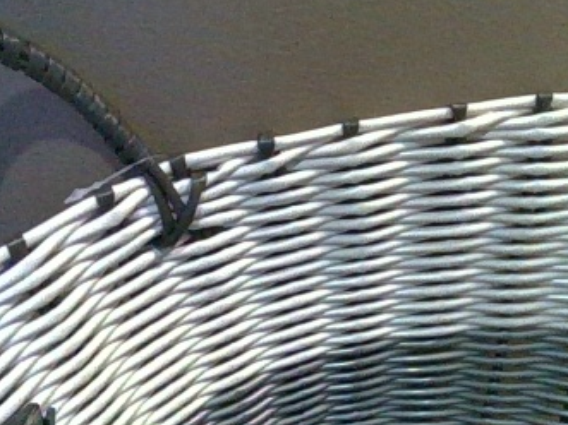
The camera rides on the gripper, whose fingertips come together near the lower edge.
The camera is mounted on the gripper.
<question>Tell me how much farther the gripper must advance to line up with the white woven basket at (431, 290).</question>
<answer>191 mm.</answer>
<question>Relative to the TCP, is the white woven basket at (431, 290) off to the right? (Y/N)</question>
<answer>Y.</answer>
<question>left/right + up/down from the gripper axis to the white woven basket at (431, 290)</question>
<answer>Right by 71 mm / down by 100 mm.</answer>
